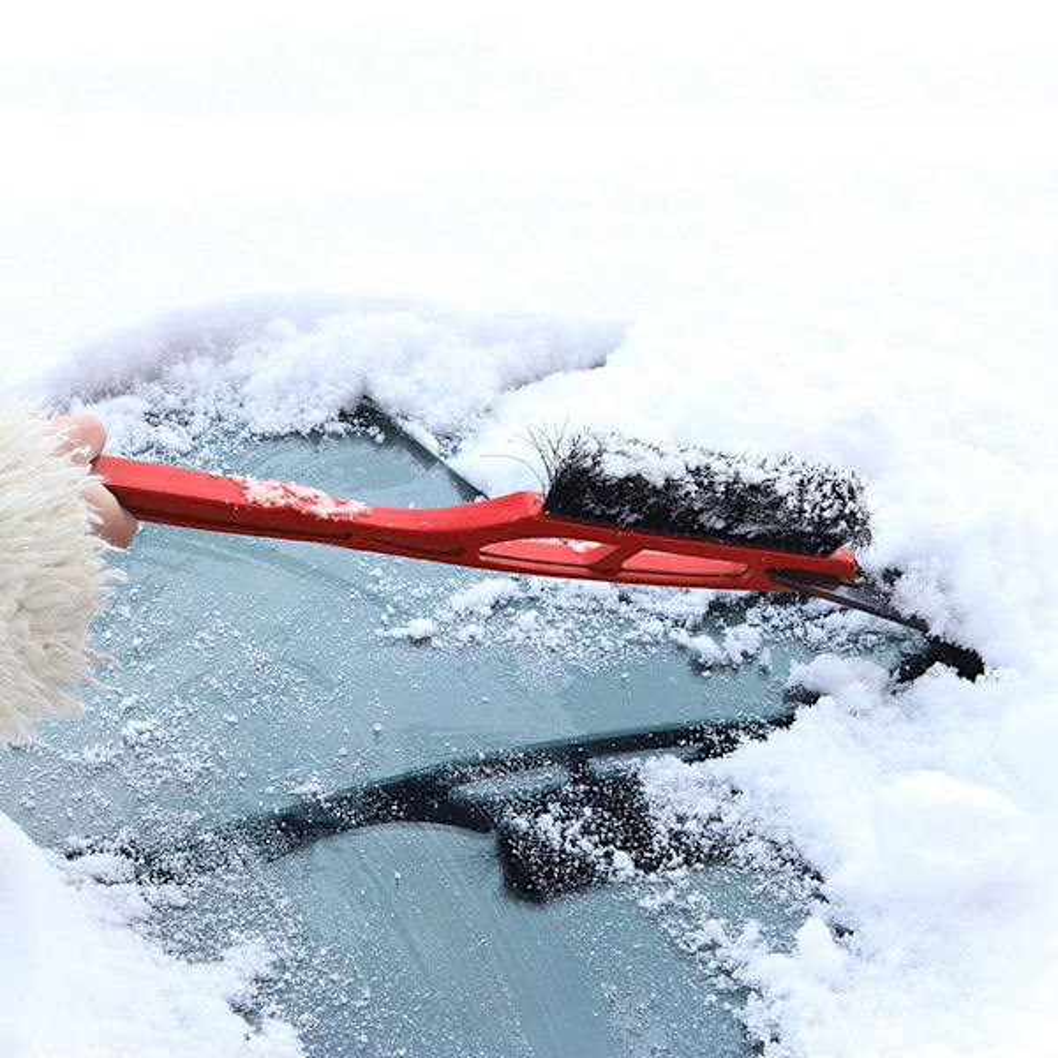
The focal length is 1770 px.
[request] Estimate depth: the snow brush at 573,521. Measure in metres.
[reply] The depth is 1.014 m.
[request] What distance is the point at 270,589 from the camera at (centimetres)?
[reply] 113.9 cm.
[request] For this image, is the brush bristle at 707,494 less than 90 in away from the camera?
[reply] yes
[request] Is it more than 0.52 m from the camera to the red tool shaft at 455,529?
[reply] yes
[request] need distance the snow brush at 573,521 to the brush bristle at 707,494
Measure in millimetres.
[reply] 79 mm
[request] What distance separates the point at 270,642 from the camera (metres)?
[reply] The point at 270,642 sits about 1.106 m away.
